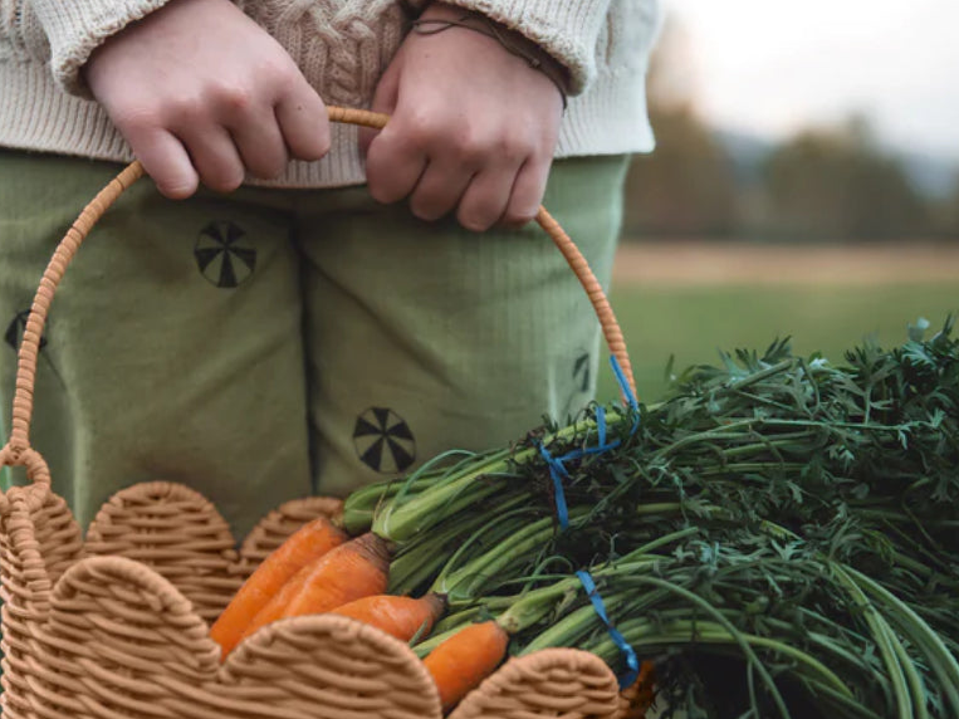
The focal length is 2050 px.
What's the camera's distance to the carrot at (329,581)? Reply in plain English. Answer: Maybe 0.831 meters.
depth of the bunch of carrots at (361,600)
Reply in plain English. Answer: Depth: 0.811 meters.
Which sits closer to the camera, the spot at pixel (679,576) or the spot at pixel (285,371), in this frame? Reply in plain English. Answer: The spot at pixel (679,576).
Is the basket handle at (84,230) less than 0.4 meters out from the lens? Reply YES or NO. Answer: NO
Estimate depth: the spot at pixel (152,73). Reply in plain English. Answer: 0.795 meters from the camera.
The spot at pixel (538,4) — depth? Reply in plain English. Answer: Its depth is about 0.802 meters.
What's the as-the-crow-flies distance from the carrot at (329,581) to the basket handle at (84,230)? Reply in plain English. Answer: 0.172 meters or so.
